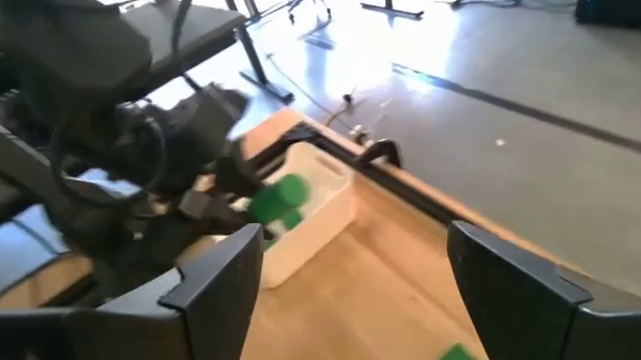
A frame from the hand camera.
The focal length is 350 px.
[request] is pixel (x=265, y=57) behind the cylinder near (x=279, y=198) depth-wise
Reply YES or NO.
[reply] YES
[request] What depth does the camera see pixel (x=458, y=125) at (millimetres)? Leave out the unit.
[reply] 1845
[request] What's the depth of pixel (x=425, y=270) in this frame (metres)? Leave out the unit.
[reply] 0.442
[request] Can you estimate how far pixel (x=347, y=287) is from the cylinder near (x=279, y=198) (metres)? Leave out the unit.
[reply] 0.196
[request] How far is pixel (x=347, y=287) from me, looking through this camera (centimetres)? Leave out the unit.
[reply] 45.4
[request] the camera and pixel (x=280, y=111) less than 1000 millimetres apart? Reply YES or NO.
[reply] YES
